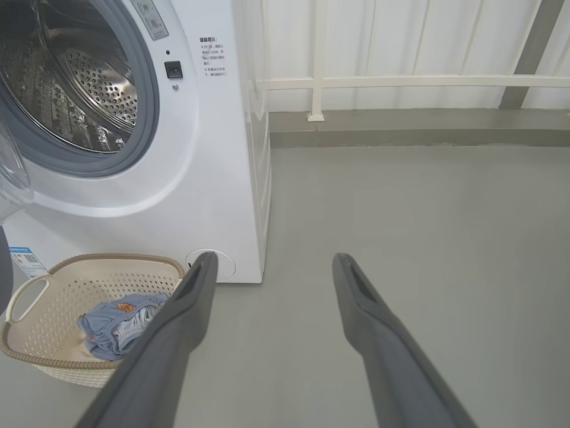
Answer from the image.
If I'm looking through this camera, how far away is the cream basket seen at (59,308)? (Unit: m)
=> I'd say 0.523 metres.
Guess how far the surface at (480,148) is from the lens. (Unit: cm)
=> Estimated at 110.7 centimetres.
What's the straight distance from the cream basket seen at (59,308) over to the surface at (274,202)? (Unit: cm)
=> About 57.0 centimetres.
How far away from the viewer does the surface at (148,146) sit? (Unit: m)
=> Roughly 0.450 metres.
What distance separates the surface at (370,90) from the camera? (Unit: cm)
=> Depth: 124.8 centimetres.
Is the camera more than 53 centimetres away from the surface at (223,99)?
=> No
